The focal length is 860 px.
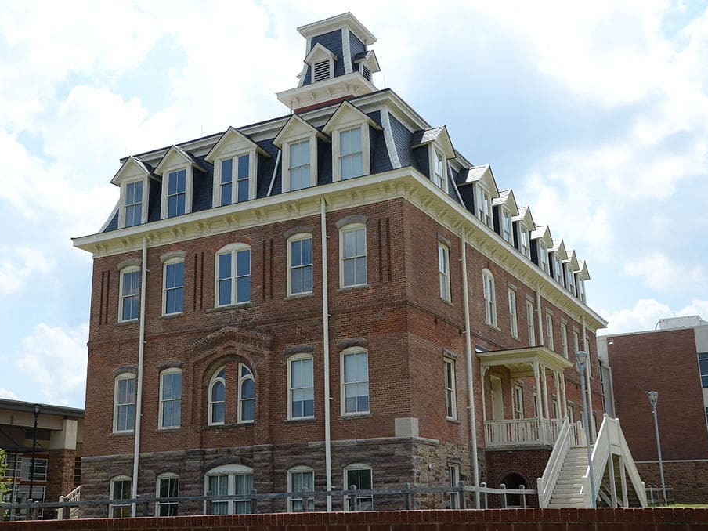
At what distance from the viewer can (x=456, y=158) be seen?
1265 inches

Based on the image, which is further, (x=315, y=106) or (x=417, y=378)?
(x=315, y=106)

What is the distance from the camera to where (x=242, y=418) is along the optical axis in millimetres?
27845

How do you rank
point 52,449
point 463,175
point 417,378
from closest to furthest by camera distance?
point 417,378, point 463,175, point 52,449

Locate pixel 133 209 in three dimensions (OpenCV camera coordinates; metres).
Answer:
(-8.23, -2.09, 31.89)

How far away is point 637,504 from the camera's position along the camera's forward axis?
34620mm

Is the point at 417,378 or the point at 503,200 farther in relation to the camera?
the point at 503,200

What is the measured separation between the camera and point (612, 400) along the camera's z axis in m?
51.6

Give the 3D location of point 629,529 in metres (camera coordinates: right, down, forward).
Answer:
(3.60, 3.45, 11.29)

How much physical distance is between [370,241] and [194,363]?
24.5ft

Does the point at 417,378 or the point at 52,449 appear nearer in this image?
the point at 417,378

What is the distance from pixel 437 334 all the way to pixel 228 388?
7.09 m

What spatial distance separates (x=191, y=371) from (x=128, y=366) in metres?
2.89

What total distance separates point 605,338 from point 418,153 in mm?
27815

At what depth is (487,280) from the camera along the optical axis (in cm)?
3238

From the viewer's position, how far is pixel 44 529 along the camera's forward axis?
56.7 feet

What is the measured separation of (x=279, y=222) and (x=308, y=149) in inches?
103

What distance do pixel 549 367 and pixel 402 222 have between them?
895cm

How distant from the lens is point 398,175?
2601cm

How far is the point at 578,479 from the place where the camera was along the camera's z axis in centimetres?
2621

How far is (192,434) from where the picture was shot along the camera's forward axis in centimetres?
2831

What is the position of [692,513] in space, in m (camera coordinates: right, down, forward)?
(4.25, 3.11, 10.85)

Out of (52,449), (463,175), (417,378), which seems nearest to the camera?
(417,378)
